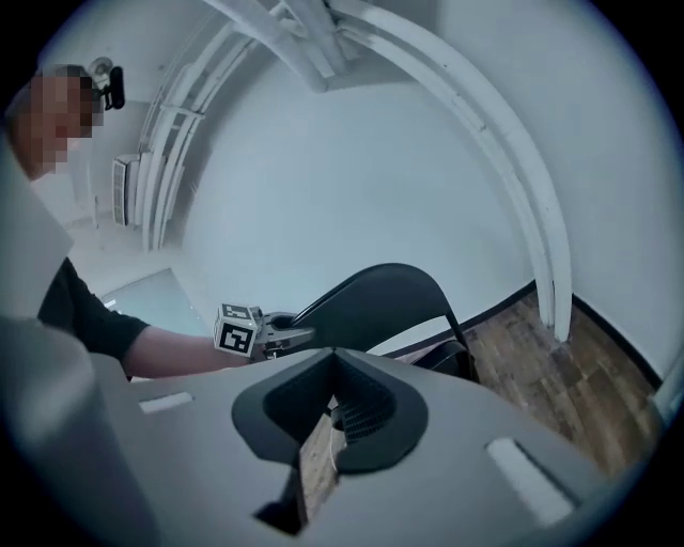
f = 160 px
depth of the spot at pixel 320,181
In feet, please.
3.4 ft.

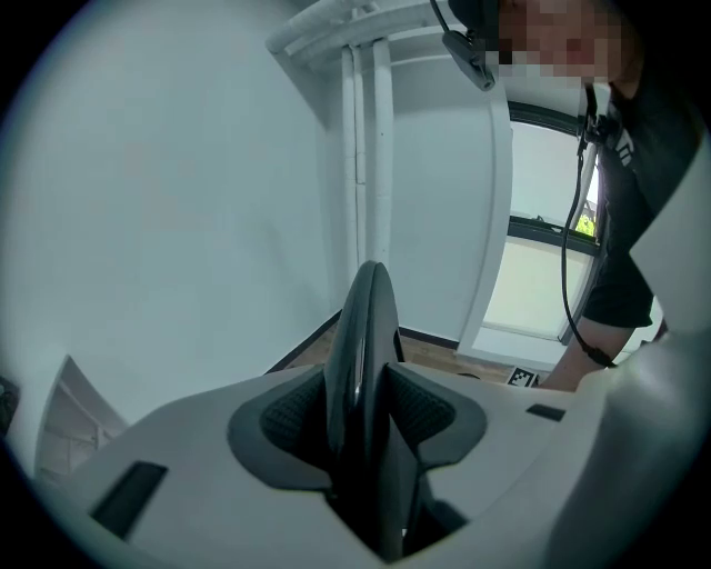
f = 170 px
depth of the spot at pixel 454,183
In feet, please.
2.6 ft.

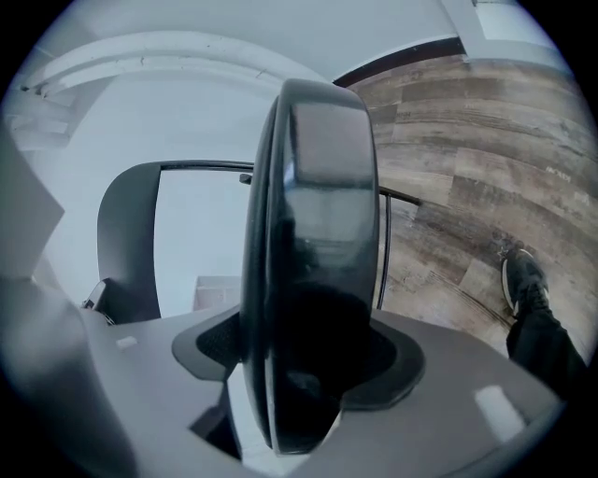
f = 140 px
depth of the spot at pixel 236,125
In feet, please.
2.5 ft.

